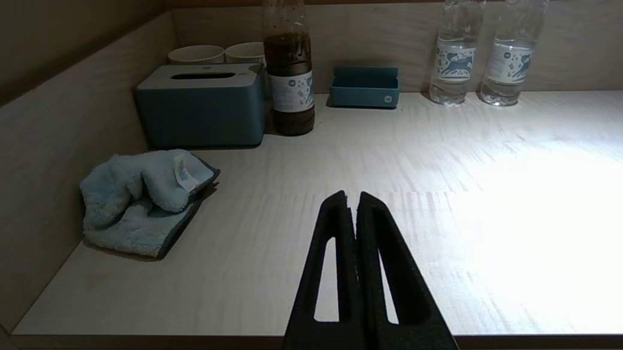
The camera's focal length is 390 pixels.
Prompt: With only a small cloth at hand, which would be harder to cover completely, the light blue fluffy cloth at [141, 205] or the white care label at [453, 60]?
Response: the light blue fluffy cloth

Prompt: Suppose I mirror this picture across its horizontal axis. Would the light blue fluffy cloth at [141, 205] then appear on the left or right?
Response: left

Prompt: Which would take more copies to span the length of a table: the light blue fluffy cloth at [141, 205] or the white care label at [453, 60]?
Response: the white care label

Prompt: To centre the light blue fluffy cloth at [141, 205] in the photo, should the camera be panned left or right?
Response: left

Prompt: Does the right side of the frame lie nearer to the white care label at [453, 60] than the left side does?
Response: yes

